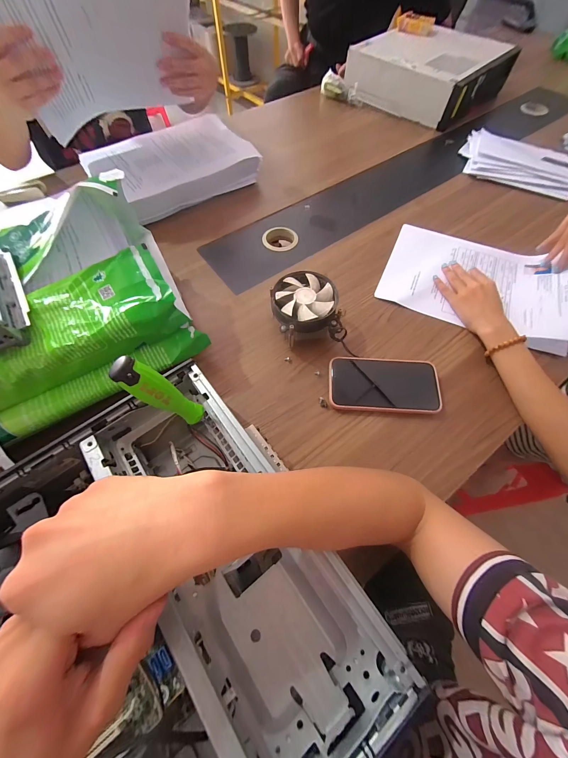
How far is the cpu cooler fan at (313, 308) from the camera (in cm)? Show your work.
Endpoints: (272, 310), (339, 310)
Physical size ≈ 10.3 cm
Apparent size = 339 - 272 = 67 px
Focal length ≈ 270 px
Distance = focal length · physical size / apparent size = 270 · 10.3 / 67 = 41.5 cm
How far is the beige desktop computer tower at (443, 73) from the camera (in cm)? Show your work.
Endpoints: (348, 49), (501, 89)
Physical size ≈ 46.0 cm
Apparent size = √((501 - 348)² + (89 - 49)²) = 158 px
Distance = focal length · physical size / apparent size = 270 · 46.0 / 158 = 78.6 cm
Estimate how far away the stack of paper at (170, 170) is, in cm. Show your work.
Endpoints: (87, 176), (230, 129)
Physical size ≈ 32.5 cm
Apparent size = √((230 - 87)² + (176 - 129)²) = 151 px
Distance = focal length · physical size / apparent size = 270 · 32.5 / 151 = 58.1 cm
